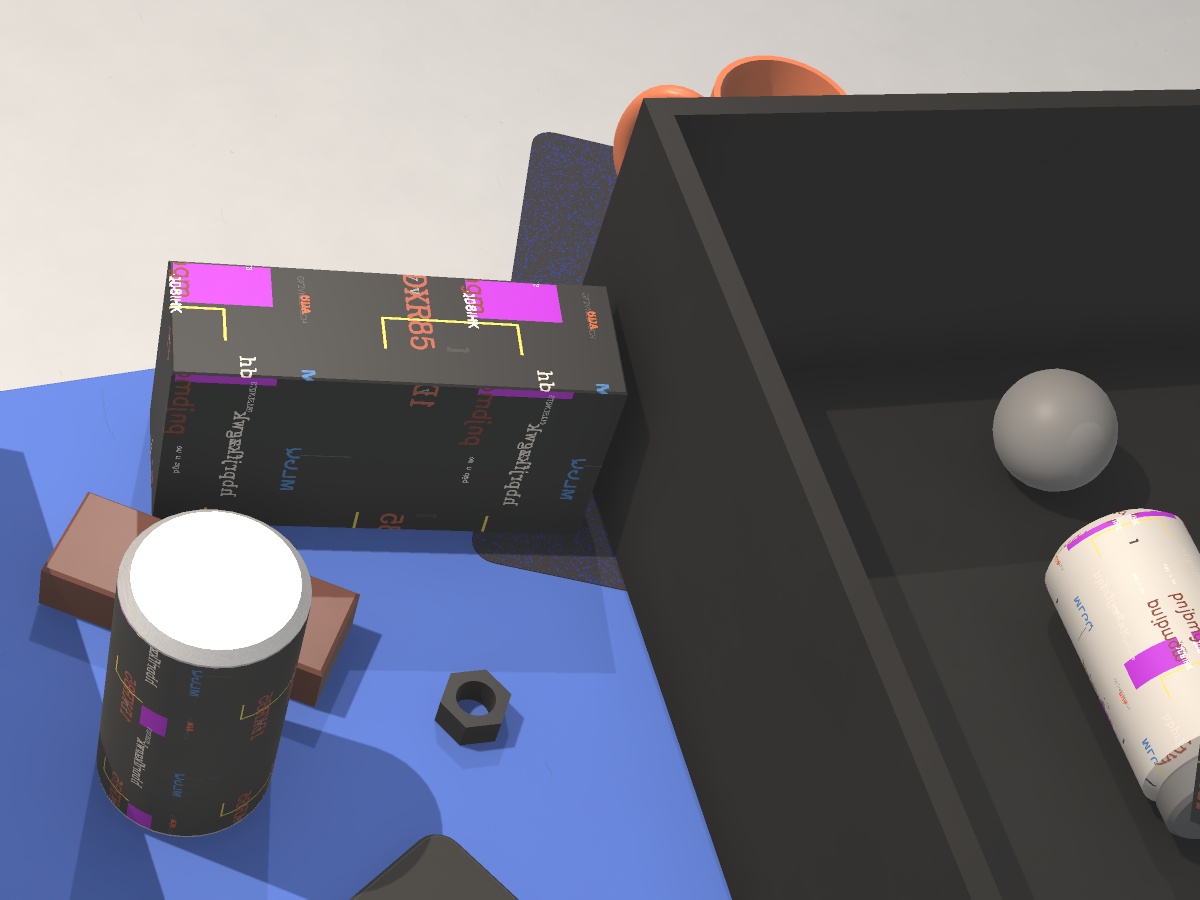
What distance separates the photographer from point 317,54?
6.803ft

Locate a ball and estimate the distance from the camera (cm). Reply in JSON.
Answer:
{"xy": [1055, 430], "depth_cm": 100.3}

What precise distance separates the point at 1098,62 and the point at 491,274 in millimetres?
785

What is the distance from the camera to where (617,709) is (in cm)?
91.3

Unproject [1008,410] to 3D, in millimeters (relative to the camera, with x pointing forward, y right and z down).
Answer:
(1018, 187, -18)

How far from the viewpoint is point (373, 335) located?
88.2 cm

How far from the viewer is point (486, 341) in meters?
0.895

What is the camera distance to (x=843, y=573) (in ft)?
2.498

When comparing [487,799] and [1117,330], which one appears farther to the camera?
[1117,330]

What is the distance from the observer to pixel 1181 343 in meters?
1.128

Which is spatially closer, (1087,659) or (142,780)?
(142,780)

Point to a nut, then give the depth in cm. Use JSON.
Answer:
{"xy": [479, 692], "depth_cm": 89.5}

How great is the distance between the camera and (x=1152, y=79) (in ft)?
7.724

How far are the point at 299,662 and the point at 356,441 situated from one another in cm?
9.3

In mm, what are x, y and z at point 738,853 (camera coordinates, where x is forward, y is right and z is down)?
(859, 53, 156)

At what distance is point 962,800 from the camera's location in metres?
0.920

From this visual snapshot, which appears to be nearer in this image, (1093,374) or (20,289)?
(1093,374)

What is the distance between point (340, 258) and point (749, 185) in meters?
1.017

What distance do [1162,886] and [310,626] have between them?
0.364 m
